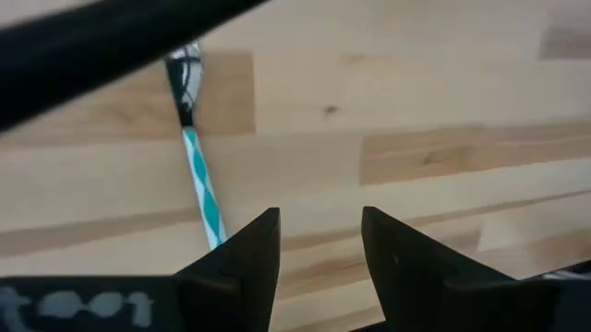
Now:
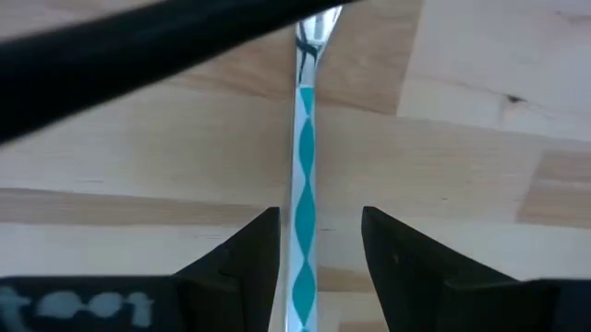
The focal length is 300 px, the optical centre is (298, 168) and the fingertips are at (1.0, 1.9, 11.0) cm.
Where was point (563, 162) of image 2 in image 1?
[377, 142]
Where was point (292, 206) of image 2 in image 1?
[200, 205]
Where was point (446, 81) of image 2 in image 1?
[283, 106]
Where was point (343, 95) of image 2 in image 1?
[216, 128]
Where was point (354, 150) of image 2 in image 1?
[233, 161]
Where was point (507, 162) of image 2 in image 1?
[340, 149]
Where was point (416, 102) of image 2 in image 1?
[267, 123]
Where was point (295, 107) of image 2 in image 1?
[184, 142]
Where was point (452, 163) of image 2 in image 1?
[303, 157]
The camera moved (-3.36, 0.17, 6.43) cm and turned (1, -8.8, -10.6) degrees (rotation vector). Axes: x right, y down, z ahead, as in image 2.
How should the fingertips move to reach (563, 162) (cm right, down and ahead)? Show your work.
In image 1: (377, 142)
Lens distortion: small
With the camera's turn undone = (377, 142) rotated by (-1, 8.8, 10.6) degrees = (432, 166)
Shift in x = 432 − 563 = -131 px
Pixels from centre = 432 − 298 = 134 px
Depth = (focal length × move right − pixels from centre × move ahead) ÷ shift = (300 × (-3.36) − 134 × 6.43) ÷ (-131) = (-1008 − 861.62) ÷ (-131) = -1869.62 ÷ (-131) = 14.3 cm
Right of the camera ≈ 12.9 cm
Down from the camera ≈ -0.3 cm
Offset = (right, down, depth) − fingertips = (12.9, -0.3, 14.3) − (1.0, 1.9, 11.0) = (11.9, -2.2, 3.3) cm
Would closing now pinch that exact spot? no
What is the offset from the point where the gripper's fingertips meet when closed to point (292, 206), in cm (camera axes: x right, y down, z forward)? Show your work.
In image 1: (200, 205)
Lens distortion: small
With the camera's turn undone = (200, 205) rotated by (-1, 8.8, 10.6) degrees = (243, 195)
Shift in x = 243 − 292 = -49 px
Pixels from centre = 243 − 298 = -55 px
Depth = (focal length × move right − pixels from centre × move ahead) ÷ shift = (300 × (-3.36) − (-55) × 6.43) ÷ (-49) = (-1008 − (-353.65)) ÷ (-49) = -654.35 ÷ (-49) = 13.4 cm
Right of the camera = (x − centre x) × depth ÷ focal length = (292 − 298) × 13.4 ÷ 300 = -0.3 cm
Down from the camera = (y − centre y) × depth ÷ focal length = (206 − 168) × 13.4 ÷ 300 = 1.7 cm
Offset = (right, down, depth) − fingertips = (-0.3, 1.7, 13.4) − (1.0, 1.9, 11.0) = (-1.3, -0.2, 2.4) cm
Would closing now pinch that exact spot? no
